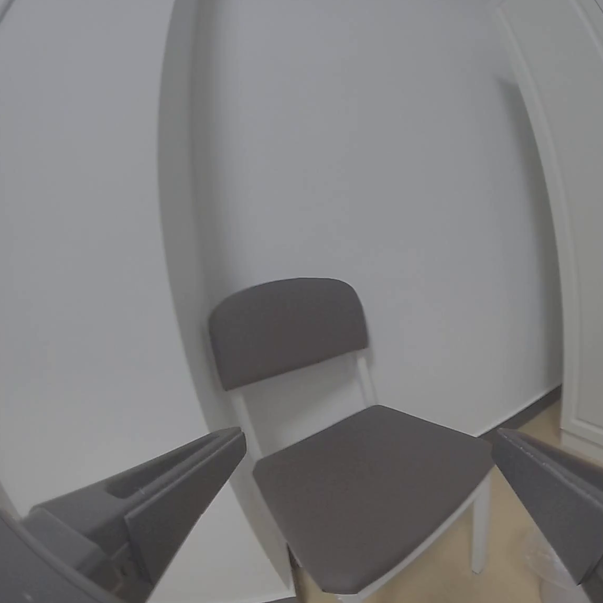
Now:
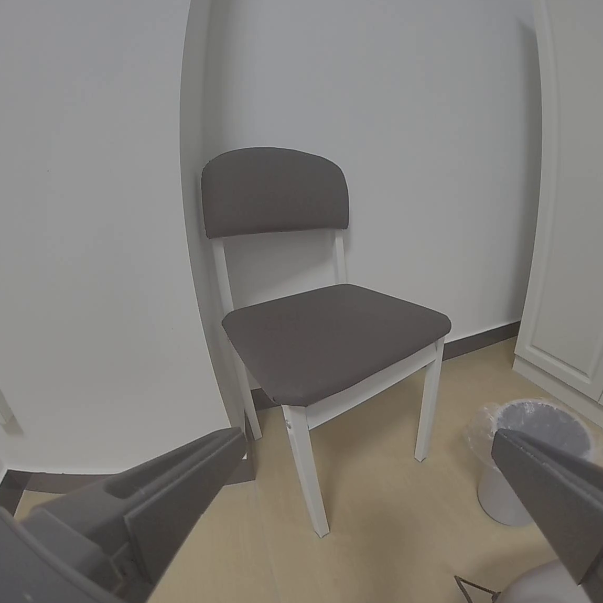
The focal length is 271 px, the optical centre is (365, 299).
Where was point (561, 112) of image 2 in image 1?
[565, 172]
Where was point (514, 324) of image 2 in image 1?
[553, 393]
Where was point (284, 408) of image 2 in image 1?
[336, 594]
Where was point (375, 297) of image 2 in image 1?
[409, 423]
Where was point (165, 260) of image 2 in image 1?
[184, 436]
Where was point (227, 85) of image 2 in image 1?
[222, 216]
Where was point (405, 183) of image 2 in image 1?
[419, 283]
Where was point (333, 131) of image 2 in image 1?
[338, 247]
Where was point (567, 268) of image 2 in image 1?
[602, 336]
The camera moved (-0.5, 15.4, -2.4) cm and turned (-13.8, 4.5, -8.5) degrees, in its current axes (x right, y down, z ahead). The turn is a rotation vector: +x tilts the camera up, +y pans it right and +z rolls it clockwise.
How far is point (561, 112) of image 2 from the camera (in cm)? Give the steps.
Match in image 1: (565, 172)
Lens distortion: too large to triangulate
Depth by eye ≈ 66.9 cm
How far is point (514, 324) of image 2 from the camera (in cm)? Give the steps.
Match in image 1: (553, 393)
Lens distortion: too large to triangulate
Depth by eye ≈ 134.7 cm
